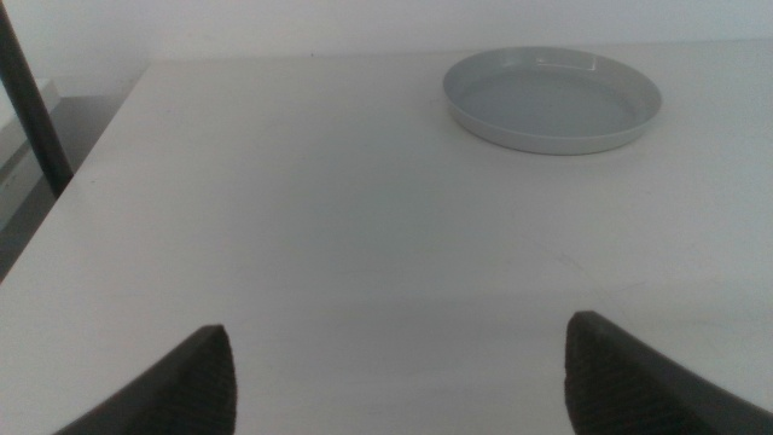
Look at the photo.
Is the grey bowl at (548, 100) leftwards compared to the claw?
Nope.

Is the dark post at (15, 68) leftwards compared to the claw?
Yep.

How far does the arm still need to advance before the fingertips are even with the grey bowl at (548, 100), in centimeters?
40.1 centimeters along the approach axis.

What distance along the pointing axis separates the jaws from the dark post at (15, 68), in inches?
Roughly 10.5 inches.

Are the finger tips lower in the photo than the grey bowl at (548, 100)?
Yep.

